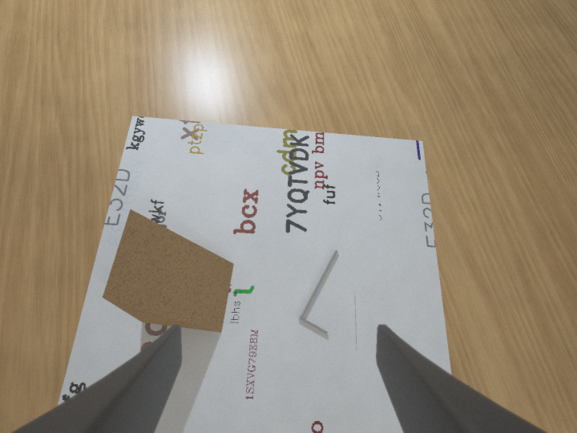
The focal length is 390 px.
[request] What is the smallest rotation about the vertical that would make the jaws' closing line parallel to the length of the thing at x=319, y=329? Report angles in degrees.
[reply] 61
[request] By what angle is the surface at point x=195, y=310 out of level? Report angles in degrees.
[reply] 55
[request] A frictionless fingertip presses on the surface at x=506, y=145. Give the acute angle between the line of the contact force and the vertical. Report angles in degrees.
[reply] 0
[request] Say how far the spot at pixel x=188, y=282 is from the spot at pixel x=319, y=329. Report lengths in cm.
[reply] 12.2
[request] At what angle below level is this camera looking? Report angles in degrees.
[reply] 65
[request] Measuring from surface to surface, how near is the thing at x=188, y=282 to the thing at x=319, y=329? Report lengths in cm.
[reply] 6.6
